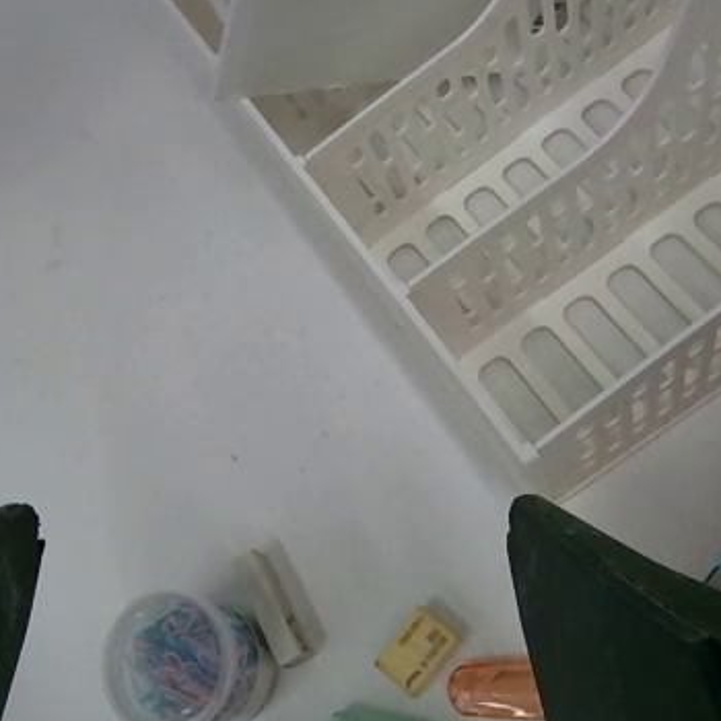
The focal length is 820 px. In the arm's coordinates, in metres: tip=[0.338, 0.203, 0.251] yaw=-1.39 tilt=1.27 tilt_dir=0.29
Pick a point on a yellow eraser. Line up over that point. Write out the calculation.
Yellow eraser: at (427, 643)
Going straight down, the gripper lands at: (457, 642)
Offset right in the picture ~ -0.012 m
Offset up in the picture ~ -0.001 m
Picture right, in the arm's axes = (cos(yaw), sin(yaw)) = (cos(-1.39), sin(-1.39)) = (0.180, -0.984)
Picture up, in the arm's axes = (-sin(yaw), cos(yaw)) = (0.984, 0.180)
Move = offset right * picture right + offset up * picture up = -0.012 * (0.180, -0.984) + (-0.001) * (0.984, 0.180) = (-0.003, 0.012) m
Target = tip + move = (0.338, 0.203) + (-0.003, 0.012) = (0.335, 0.215) m
Length of the move = sqrt((-0.003)**2 + 0.012**2) = 0.012 m
Lined up to begin with (within 0.02 m)? 0.012 < 0.02, so yes
